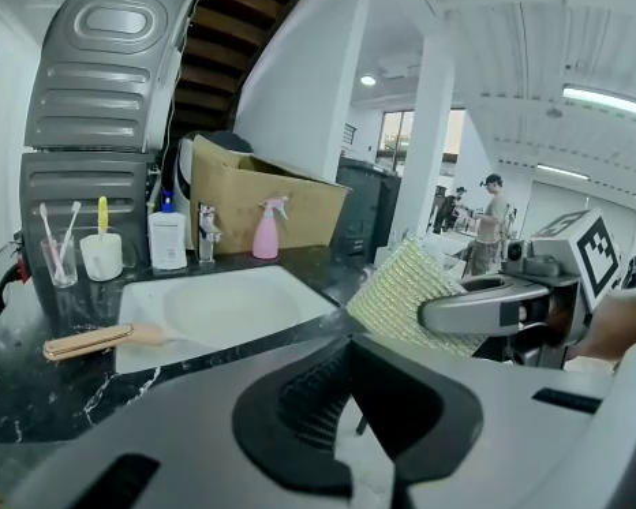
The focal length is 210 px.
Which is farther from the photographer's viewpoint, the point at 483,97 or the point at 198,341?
the point at 483,97

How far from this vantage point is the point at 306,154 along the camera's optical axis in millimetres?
1154

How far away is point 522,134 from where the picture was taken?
7.845ft

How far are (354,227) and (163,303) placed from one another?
132.0 centimetres

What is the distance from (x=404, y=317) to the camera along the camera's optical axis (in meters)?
0.17

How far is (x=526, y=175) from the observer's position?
12.062 feet

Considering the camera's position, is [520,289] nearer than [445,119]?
Yes

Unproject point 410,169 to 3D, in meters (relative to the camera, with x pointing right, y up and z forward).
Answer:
(0.764, 0.709, 1.533)

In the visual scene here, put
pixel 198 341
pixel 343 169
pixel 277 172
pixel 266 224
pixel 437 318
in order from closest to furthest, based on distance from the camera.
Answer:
pixel 437 318
pixel 198 341
pixel 266 224
pixel 277 172
pixel 343 169

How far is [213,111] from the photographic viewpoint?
1.92 m

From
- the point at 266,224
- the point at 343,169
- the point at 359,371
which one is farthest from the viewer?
the point at 343,169

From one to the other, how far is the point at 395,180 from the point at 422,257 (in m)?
1.82

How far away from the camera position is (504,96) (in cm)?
169.4

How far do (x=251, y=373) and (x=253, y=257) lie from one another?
650mm

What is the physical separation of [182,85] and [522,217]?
7.37m

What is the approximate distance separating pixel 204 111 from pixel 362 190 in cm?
203.1

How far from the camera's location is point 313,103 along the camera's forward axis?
3.522 ft

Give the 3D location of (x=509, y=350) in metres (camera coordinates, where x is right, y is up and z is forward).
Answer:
(0.190, -0.104, 0.150)

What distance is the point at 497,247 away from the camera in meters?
1.96

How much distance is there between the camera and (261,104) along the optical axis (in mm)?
1618

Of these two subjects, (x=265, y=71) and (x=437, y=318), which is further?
(x=265, y=71)

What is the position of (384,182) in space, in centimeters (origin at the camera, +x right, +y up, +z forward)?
(56.0, 61.9, 163.6)

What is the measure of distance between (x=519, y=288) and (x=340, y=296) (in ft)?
1.43
